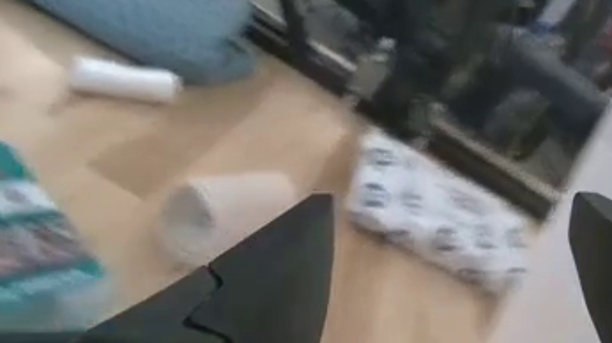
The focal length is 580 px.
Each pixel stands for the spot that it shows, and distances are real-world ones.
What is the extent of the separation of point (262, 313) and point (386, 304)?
0.378 metres

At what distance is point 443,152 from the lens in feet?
2.510

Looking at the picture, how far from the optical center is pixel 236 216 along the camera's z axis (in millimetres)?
356

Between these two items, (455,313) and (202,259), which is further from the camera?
(455,313)

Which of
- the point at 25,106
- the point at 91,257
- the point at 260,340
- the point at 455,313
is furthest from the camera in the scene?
the point at 455,313

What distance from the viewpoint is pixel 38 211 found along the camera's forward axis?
10.88 inches

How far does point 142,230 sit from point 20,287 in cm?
13.5

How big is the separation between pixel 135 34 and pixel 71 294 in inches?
13.07

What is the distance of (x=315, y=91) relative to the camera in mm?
732

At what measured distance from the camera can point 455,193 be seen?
1.785 feet

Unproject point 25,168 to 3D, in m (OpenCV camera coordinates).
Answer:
(-0.129, -0.002, 0.294)

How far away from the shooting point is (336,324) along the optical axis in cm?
38.9

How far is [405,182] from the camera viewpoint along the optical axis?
0.520m

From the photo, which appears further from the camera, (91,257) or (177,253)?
(177,253)

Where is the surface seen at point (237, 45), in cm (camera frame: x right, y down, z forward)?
(-7.6, -14.6, 67.2)

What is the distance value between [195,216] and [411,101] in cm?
45.1

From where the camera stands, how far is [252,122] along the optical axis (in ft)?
1.869

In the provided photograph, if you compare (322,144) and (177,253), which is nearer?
(177,253)

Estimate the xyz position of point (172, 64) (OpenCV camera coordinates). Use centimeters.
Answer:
(-11.8, -9.8, 54.0)

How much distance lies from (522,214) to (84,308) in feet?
2.075

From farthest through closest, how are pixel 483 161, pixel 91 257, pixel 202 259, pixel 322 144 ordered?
pixel 483 161 → pixel 322 144 → pixel 202 259 → pixel 91 257

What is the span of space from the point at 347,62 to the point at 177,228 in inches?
20.09

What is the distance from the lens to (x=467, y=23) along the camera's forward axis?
0.476 m
